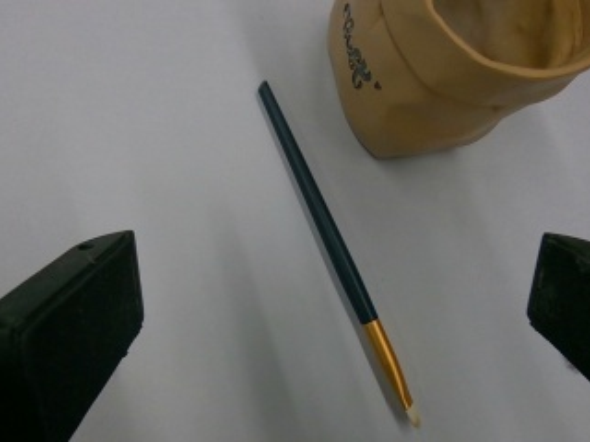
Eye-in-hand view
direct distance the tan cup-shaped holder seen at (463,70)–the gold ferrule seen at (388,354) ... 10cm
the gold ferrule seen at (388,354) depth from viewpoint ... 15cm
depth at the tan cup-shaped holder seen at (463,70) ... 11cm
